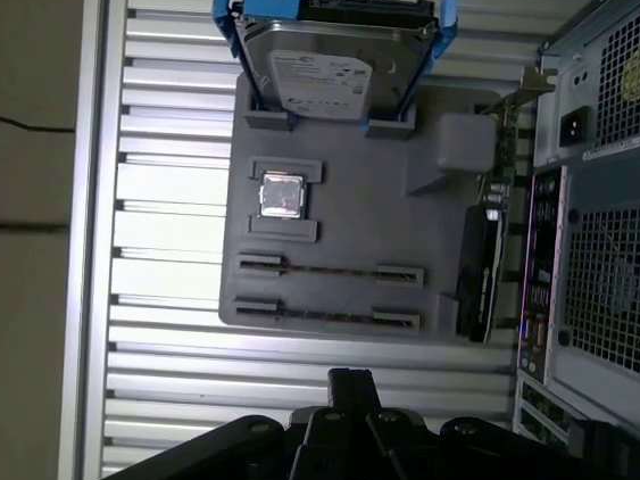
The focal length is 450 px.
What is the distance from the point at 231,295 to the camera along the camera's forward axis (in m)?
0.36

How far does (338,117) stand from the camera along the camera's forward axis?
352 millimetres

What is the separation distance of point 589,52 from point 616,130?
0.07 metres

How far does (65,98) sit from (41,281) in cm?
47.5

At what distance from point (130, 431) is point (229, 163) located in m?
0.24

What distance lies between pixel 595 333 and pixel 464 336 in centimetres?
7.9

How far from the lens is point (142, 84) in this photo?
0.37 m

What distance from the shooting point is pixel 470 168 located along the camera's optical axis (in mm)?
230

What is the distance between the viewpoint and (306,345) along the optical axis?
37.1cm

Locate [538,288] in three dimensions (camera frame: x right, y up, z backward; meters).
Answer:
(0.165, -0.037, -0.338)

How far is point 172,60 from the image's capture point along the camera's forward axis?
0.37 m

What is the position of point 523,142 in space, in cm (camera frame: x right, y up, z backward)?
(17.0, 8.1, -37.4)

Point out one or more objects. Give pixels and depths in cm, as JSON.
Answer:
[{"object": "upright expansion card", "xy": [479, 273], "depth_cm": 29.6}, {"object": "small square silver chip", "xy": [281, 195], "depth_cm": 35.3}]

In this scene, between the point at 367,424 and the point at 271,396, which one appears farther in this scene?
the point at 271,396

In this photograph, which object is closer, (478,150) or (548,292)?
(478,150)

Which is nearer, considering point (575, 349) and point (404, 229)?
point (575, 349)

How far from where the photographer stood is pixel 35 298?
115.1 centimetres

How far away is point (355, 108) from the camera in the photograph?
32.7cm
